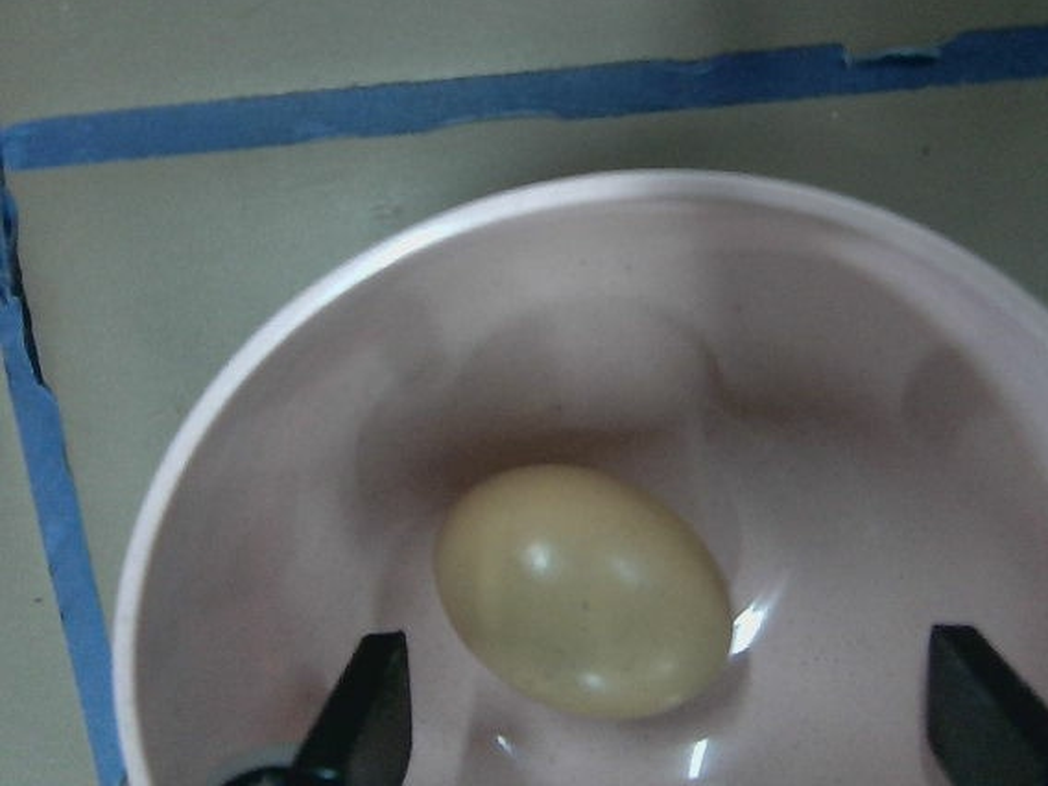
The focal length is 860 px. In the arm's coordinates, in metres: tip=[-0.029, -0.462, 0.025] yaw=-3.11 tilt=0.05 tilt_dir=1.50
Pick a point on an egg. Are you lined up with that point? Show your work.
Egg: pixel (576, 583)
Going straight down, the gripper lands at: (661, 653)
Error right in the picture ≈ -0.015 m
Error up in the picture ≈ 0.017 m
Picture right, in the arm's axes = (cos(yaw), sin(yaw)) = (cos(-3.11), sin(-3.11)) = (-1.000, -0.032)
Picture up, in the arm's axes = (-sin(yaw), cos(yaw)) = (0.032, -1.000)
Move = error right × picture right + error up × picture up = -0.015 × (-1.000, -0.032) + 0.017 × (0.032, -1.000) = (0.016, -0.017) m
New position = tip + move = (-0.029, -0.462) + (0.016, -0.017) = (-0.013, -0.479) m
Distance to move = √(0.016² + (-0.017)²) = 0.023 m
Lined up (within 0.02 m)? 0.023 ≥ 0.02, so no
